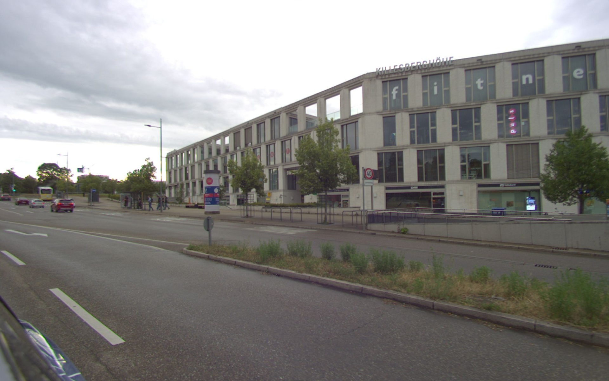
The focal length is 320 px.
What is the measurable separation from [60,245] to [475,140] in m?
34.5

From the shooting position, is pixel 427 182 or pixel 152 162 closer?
pixel 427 182

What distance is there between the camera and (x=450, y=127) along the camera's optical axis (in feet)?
109

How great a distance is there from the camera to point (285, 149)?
4813 centimetres

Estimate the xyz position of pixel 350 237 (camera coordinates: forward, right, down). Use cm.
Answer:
(1412, 228, 209)

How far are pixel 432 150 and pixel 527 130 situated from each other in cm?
884

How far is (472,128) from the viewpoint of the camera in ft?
107

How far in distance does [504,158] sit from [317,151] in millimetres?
22971

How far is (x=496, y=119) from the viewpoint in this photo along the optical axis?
31909 mm

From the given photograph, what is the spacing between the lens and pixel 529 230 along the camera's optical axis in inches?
464

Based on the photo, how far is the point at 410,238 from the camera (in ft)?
45.9

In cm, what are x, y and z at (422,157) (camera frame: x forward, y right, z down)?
(3432, 1333, -335)

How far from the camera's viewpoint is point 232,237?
13.9 meters

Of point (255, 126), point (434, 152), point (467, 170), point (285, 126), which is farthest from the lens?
point (255, 126)

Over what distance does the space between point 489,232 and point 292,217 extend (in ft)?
50.0

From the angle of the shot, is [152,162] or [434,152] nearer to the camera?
[434,152]

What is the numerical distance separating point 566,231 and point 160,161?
114 ft

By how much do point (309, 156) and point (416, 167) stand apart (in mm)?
18981

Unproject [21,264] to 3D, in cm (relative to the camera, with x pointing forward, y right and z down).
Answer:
(704, -619, 162)

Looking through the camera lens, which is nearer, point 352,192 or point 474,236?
point 474,236

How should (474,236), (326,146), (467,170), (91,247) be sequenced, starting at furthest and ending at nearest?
(467,170) > (326,146) > (474,236) > (91,247)

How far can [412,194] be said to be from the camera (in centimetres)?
3423

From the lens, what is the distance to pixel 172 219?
27.2 meters
